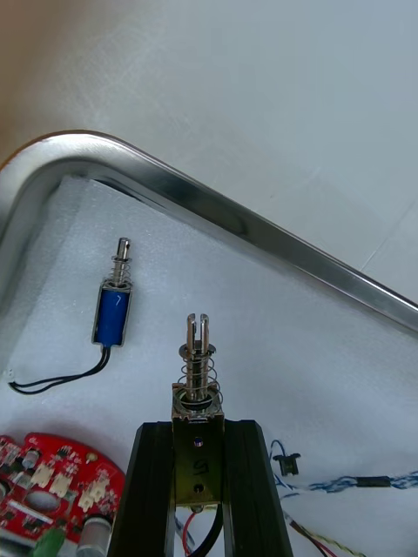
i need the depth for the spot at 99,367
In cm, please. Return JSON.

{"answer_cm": 16.8}

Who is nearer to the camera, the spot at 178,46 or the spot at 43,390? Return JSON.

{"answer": "spot at 178,46"}

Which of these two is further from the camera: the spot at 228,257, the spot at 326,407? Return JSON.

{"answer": "spot at 326,407"}

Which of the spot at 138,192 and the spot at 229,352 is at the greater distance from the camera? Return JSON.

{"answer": "spot at 229,352"}

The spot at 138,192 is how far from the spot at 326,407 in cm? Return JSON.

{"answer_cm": 16.3}

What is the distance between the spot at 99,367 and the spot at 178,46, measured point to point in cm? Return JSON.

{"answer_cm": 15.5}

